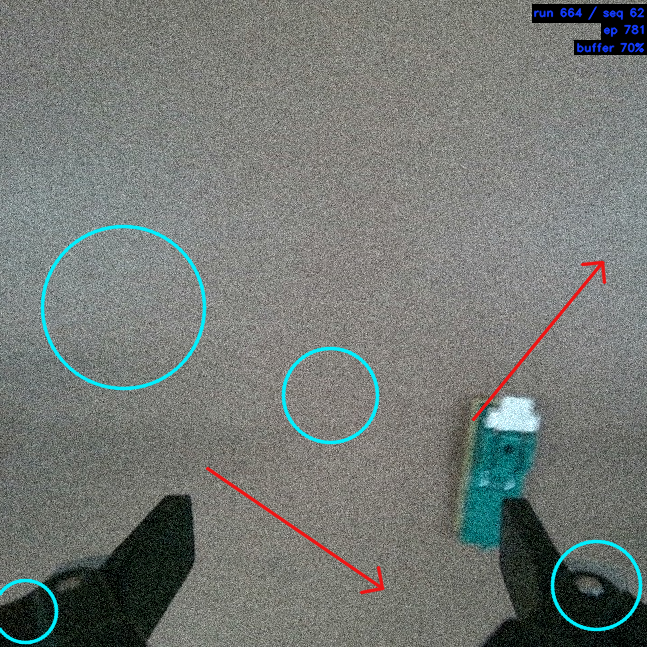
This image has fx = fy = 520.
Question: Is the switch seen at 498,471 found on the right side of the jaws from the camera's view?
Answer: yes

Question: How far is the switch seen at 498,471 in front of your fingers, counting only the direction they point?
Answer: 25.4 centimeters

